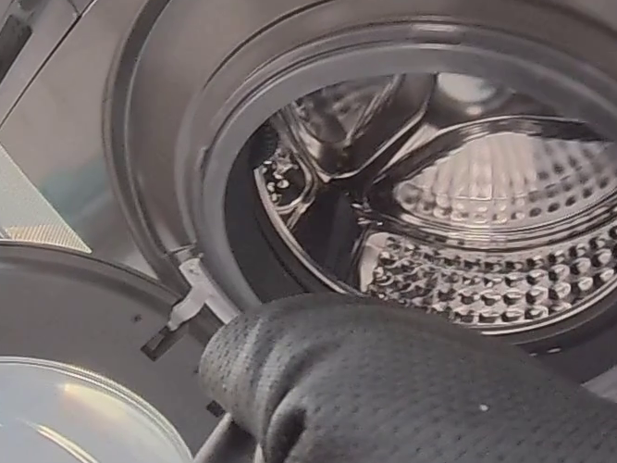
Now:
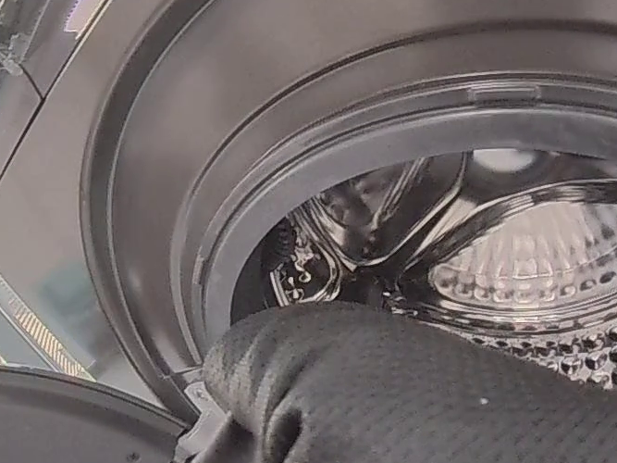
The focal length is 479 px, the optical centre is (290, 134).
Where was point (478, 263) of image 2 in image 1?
[440, 183]
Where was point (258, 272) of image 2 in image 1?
[247, 165]
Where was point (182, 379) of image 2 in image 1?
[176, 257]
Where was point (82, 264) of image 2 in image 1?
[100, 156]
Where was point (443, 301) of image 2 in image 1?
[405, 215]
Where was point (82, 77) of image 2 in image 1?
[115, 0]
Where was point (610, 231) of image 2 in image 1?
[560, 167]
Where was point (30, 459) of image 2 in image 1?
[50, 322]
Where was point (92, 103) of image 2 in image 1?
[123, 22]
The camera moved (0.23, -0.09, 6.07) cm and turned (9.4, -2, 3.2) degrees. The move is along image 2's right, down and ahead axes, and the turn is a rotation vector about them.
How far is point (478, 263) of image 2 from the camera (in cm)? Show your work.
Same point in image 1: (440, 183)
Lens distortion: too large to triangulate
Depth by eye ~ 51.5 cm
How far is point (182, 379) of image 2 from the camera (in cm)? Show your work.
Same point in image 1: (176, 257)
Lens distortion: too large to triangulate
Depth by eye ~ 30.8 cm
